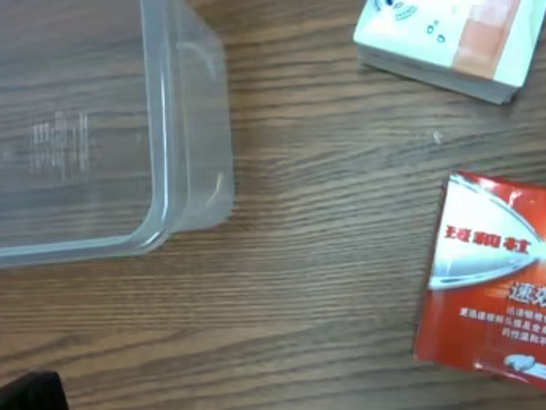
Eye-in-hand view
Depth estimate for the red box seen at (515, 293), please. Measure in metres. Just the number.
0.22

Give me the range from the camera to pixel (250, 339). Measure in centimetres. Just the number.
28

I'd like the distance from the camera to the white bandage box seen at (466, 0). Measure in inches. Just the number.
9

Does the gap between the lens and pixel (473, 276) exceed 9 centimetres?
yes

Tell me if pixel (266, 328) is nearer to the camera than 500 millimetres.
yes

